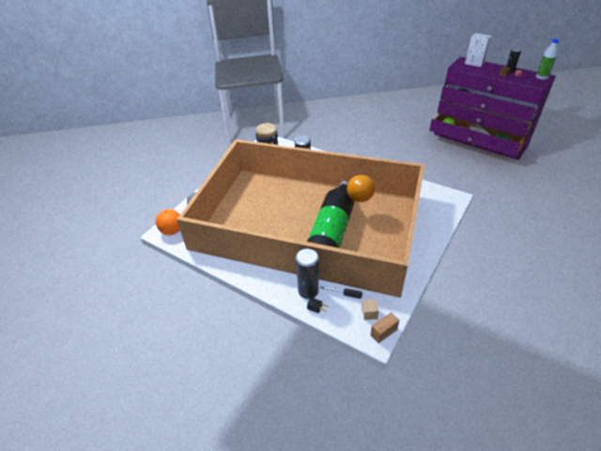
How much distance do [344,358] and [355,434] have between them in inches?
12.02

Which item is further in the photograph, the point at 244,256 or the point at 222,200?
the point at 222,200

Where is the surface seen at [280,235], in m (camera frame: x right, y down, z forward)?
(-0.059, 0.028, 1.234)

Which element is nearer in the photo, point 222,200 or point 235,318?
point 222,200

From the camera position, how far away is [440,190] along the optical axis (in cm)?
136.0

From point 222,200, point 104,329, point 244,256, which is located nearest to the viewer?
point 244,256

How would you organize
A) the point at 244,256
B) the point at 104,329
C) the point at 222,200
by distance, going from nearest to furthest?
the point at 244,256 < the point at 222,200 < the point at 104,329

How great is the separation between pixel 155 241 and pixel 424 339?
4.022ft

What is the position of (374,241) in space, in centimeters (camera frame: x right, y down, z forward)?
(20.4, 4.3, 120.7)

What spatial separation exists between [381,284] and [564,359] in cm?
119.5

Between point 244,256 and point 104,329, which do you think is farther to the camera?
point 104,329

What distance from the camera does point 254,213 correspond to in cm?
130.5

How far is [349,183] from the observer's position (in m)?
1.200

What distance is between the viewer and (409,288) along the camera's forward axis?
1088 millimetres

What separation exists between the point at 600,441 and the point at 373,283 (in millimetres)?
1170

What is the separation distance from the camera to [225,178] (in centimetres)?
135.5

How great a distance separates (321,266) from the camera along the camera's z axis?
1.077m

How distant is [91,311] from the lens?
2005mm

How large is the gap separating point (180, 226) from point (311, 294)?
398mm

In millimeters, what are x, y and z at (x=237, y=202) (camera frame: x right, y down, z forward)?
(-201, -73, 1346)

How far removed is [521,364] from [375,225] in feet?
3.327

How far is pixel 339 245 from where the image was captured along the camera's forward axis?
1126 millimetres

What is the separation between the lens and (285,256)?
1094mm
